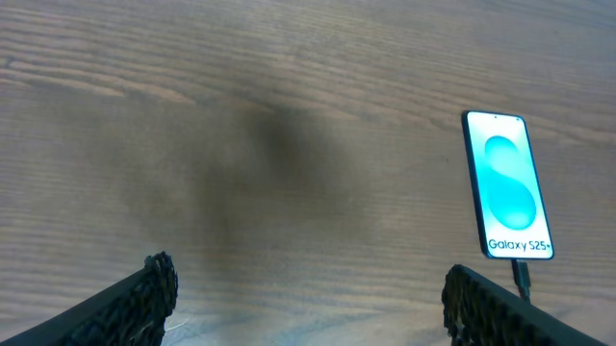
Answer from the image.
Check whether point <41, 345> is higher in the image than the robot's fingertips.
No
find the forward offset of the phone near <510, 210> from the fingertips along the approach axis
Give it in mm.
195 millimeters
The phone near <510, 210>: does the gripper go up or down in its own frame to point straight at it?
Down
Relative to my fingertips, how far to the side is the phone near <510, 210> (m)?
Right 0.203 meters
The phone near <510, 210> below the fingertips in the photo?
No
